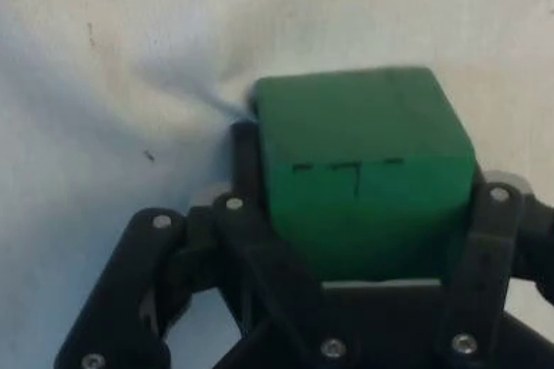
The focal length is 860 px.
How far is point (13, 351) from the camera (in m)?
0.287
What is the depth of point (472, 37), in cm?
24.4
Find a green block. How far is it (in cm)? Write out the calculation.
Position in the image: (369, 158)
Edges: (264, 184), (475, 168)
Span in pixels = sqrt((475 - 264)^2 + (184 - 168)^2) = 212 px
Real span: about 4.7 cm
Distance = focal length * real span / span in pixels = 860 * 4.7 / 212 = 19.1 cm
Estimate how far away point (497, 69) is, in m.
0.251
